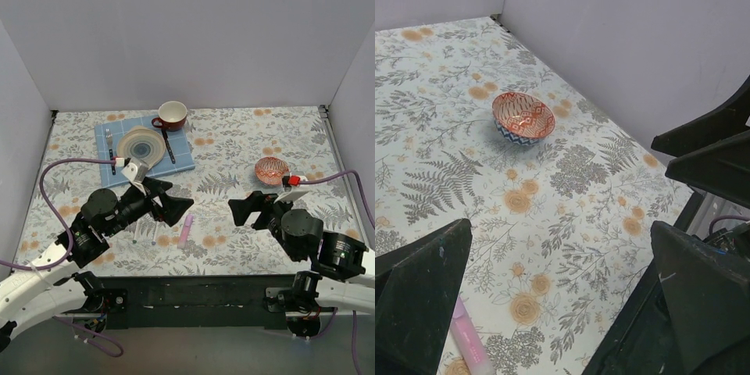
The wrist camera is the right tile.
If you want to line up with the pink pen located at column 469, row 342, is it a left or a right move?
left
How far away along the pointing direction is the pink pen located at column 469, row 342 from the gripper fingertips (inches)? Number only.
0.3
